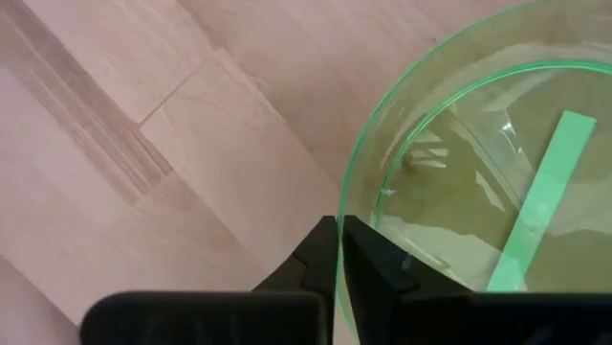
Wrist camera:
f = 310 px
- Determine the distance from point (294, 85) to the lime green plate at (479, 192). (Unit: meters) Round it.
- Roughly 0.08 m.
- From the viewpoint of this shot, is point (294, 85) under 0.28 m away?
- yes
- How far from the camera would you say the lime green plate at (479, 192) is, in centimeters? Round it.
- 12 cm, roughly.
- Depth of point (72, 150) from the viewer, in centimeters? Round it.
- About 13 cm from the camera.
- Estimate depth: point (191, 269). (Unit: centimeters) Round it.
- It's about 14 cm away.
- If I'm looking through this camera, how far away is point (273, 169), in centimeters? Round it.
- Point (273, 169) sits about 12 cm away.
